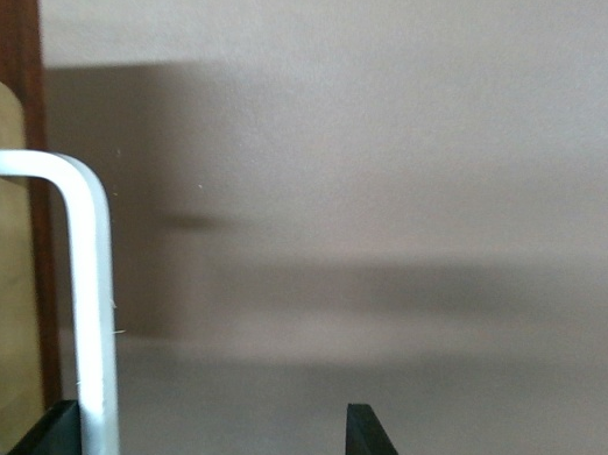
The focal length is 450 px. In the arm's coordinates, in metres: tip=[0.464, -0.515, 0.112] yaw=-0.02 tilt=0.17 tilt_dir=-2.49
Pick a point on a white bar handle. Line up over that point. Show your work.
White bar handle: pixel (89, 219)
Spot straight below the gripper: (252, 304)
Gap right in the picture ≈ -0.028 m
Gap up in the picture ≈ 0.075 m
Picture right, in the arm's axes = (cos(yaw), sin(yaw)) = (cos(-0.02), sin(-0.02)) = (1.000, -0.020)
Picture up, in the arm's axes = (-sin(yaw), cos(yaw)) = (0.020, 1.000)
Move = gap right × picture right + gap up × picture up = -0.028 × (1.000, -0.020) + 0.075 × (0.020, 1.000) = (-0.026, 0.076) m
Target = tip + move = (0.464, -0.515) + (-0.026, 0.076) = (0.438, -0.439) m
Length of the move = √((-0.026)² + 0.076²) = 0.080 m
Lined up to begin with (within 0.02 m)? 0.080 ≥ 0.02, so no
